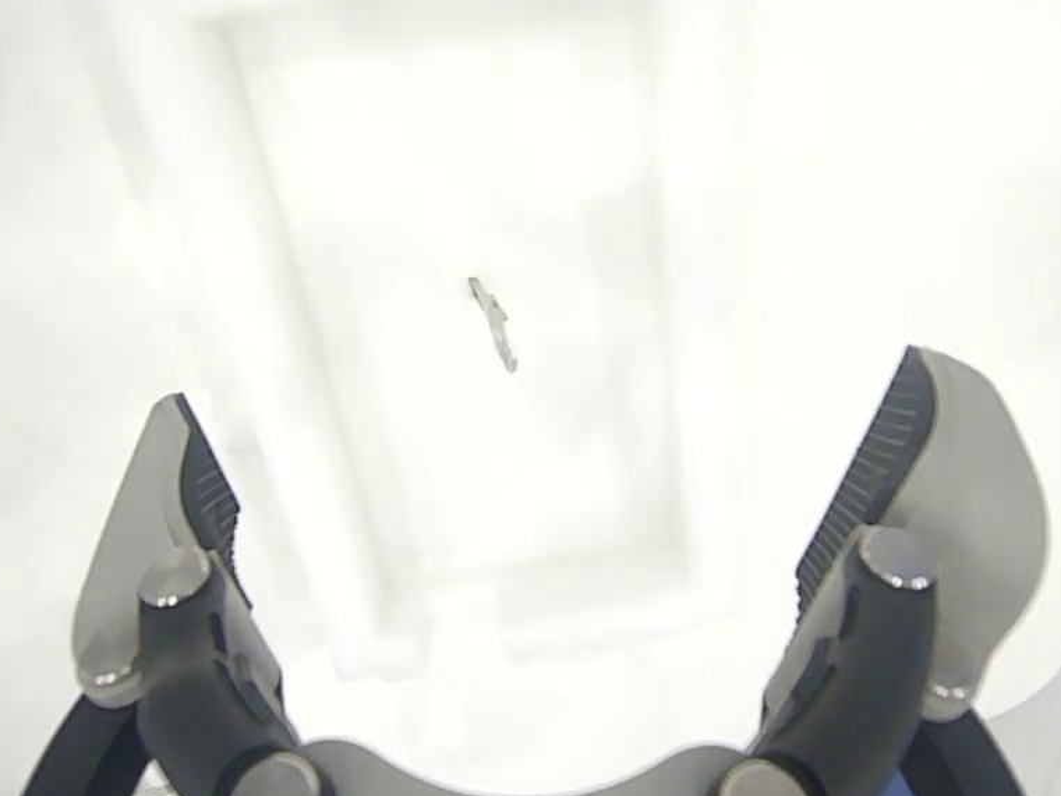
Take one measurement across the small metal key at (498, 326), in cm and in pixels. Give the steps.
Physical size ≈ 4.3 cm
Edge pixels: (477, 277), (517, 368)
Size in the image = √((517 − 477)² + (368 − 277)²) = 99 px
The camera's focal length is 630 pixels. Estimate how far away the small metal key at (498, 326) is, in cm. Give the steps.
Distance = focal length × physical size ÷ size in the image = 630 × 4.3 ÷ 99 = 27.4 cm
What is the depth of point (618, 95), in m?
0.234
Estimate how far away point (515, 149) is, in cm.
23.9
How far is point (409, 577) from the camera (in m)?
0.323
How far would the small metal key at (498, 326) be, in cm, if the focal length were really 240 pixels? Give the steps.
Distance = focal length × physical size ÷ size in the image = 240 × 4.3 ÷ 99 = 10.4 cm
